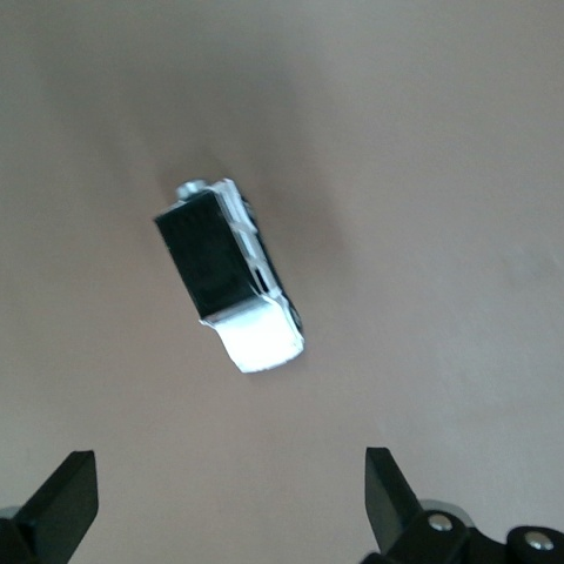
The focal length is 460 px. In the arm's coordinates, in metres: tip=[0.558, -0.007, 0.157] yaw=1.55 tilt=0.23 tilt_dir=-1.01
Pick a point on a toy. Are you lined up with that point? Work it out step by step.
Toy: at (232, 275)
Where the gripper would land: (287, 337)
Gap right in the image: about -0.031 m
Gap up in the image: about 0.044 m
Image right, in the arm's axes = (cos(yaw), sin(yaw)) = (cos(1.55), sin(1.55)) = (0.021, 1.000)
Image up, in the arm's axes = (-sin(yaw), cos(yaw)) = (-1.000, 0.021)
Move = gap right * image right + gap up * image up = -0.031 * (0.021, 1.000) + 0.044 * (-1.000, 0.021) = (-0.045, -0.030) m
New position = tip + move = (0.558, -0.007) + (-0.045, -0.030) = (0.513, -0.037) m
Distance to move = sqrt((-0.045)^2 + (-0.030)^2) = 0.054 m
Lined up (within 0.02 m)? 0.054 >= 0.02, so no
